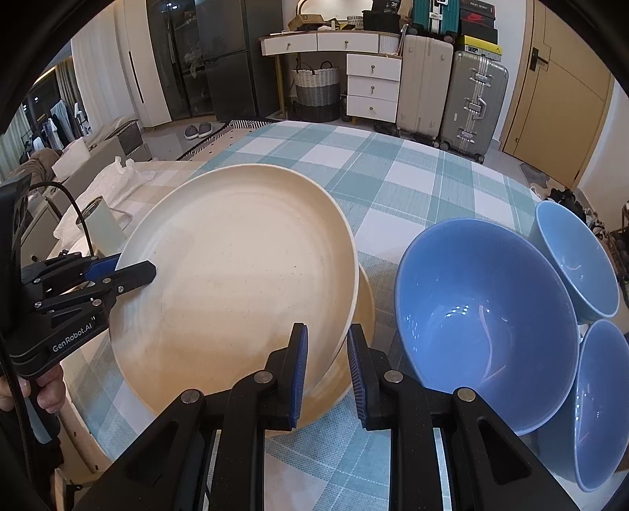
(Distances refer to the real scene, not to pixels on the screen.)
Prompt: Length of the straight line joining the point at (271, 76) and the point at (517, 361)? Use a full sentence.
Response: The point at (517, 361) lies at a distance from the point at (271, 76) of about 217.2 cm.

Prompt: Out of the point at (313, 106) and the point at (377, 173), which one is the farther away? Use a full sentence.
Response: When the point at (313, 106) and the point at (377, 173) are compared by camera distance, the farther is the point at (313, 106).

Prompt: how far apart the point at (230, 81) and the point at (376, 195)
Use a full sentence.
Response: Measured in 3D, the distance from the point at (230, 81) to the point at (376, 195) is 194.3 cm.

Prompt: Which object has the greater depth, the point at (271, 76) or the point at (376, 195)? Use a full sentence.
Response: Comparing how far the point at (271, 76) and the point at (376, 195) are from the camera, the farther is the point at (271, 76).

Prompt: how far away is the point at (230, 81) from the camera in this shot
Use a full sentence.
Response: The point at (230, 81) appears at a camera distance of 135.2 cm.

Prompt: Give the depth of the point at (133, 294) relative to the camera. Use a full sentence.
Response: Seen from the camera, the point at (133, 294) lies at a depth of 15.0 cm.

Prompt: Please tell me the depth of the point at (517, 361) as seen from the camera. Use a full sentence.
Response: In camera coordinates, the point at (517, 361) has a depth of 14.9 cm.

Prompt: Measure how far the point at (133, 294) and the point at (377, 173) are from each other. Use a full sentence.
Response: The actual distance between the point at (133, 294) and the point at (377, 173) is close to 36.0 cm.

